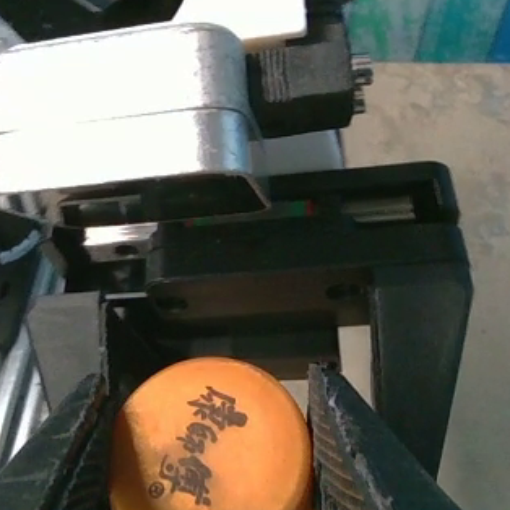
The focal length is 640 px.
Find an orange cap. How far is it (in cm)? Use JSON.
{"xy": [207, 455], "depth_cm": 8.3}
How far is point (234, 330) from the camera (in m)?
0.17
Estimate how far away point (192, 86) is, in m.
0.09
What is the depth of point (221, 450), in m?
0.08
